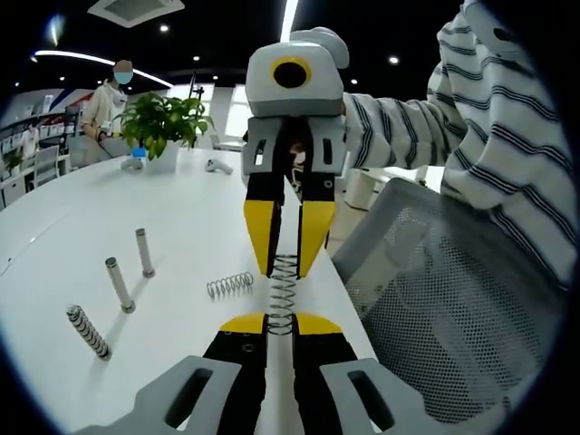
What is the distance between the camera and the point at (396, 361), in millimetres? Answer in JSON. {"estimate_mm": 147}
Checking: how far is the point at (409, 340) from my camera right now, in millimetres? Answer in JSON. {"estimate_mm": 155}
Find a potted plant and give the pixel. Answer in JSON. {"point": [162, 121]}
